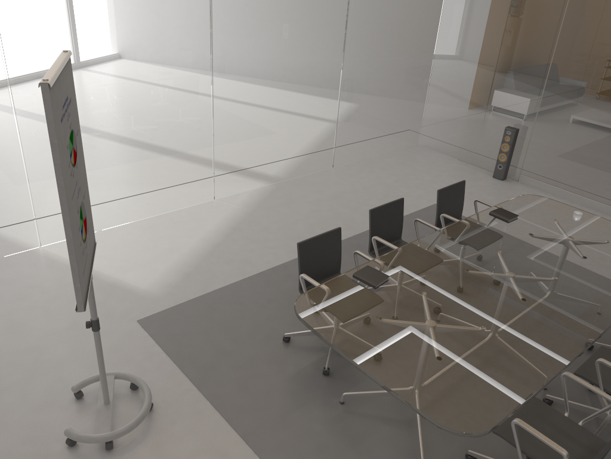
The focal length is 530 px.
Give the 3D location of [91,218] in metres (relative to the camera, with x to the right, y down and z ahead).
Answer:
(-1.19, -0.06, 2.93)

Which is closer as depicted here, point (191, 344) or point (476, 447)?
point (476, 447)

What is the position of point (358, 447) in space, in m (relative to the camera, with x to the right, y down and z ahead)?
(0.32, 1.30, 3.15)

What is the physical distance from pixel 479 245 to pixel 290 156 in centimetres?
315

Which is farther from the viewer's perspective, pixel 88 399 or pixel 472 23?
pixel 472 23

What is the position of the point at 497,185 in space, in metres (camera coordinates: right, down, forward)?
(2.55, -0.58, 7.01)

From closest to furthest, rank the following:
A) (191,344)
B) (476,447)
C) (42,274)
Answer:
(476,447) → (191,344) → (42,274)

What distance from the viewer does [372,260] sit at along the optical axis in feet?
12.0

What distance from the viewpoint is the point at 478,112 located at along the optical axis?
7.35 metres

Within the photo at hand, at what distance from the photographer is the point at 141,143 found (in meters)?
5.15

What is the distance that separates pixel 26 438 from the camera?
3053mm

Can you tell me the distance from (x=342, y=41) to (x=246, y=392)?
4.48 meters

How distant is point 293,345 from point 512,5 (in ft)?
17.3

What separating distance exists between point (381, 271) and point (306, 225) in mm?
2170

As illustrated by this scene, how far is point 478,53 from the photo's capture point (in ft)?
23.3

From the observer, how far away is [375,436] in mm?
3232

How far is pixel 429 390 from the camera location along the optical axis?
103 inches

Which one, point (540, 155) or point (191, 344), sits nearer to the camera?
point (191, 344)

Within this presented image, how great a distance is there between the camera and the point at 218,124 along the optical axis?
5.66 metres

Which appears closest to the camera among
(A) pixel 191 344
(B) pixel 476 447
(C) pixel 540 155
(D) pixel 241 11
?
(B) pixel 476 447

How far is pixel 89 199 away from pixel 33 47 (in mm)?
2080

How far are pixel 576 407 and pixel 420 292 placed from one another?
1.29m

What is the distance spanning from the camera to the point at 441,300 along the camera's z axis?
329 cm
